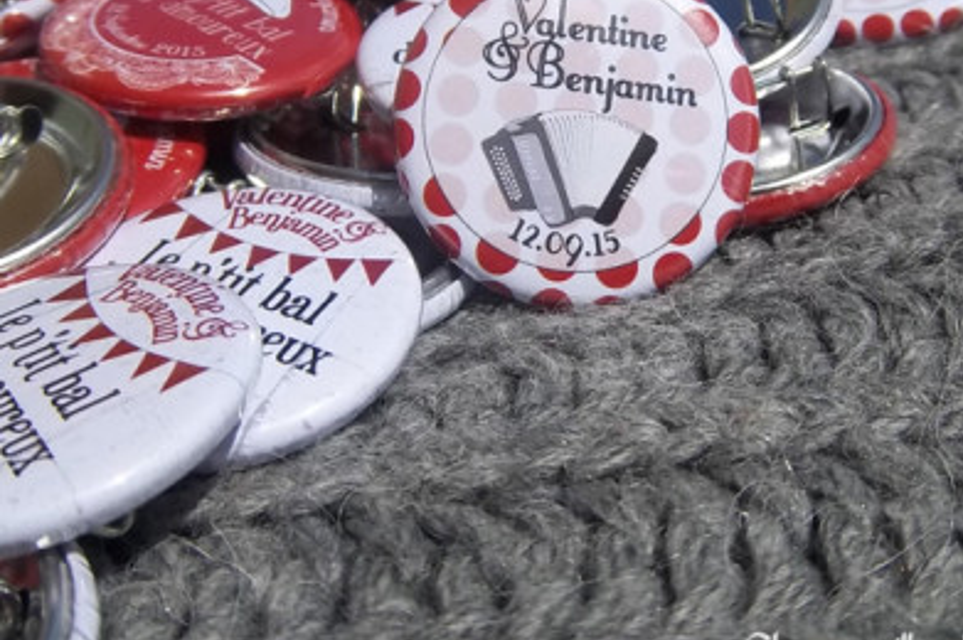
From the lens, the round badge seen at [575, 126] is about 19.6cm away.
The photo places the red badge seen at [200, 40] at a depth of 20.9cm.
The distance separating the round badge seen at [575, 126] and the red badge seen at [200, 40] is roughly 3.9cm.
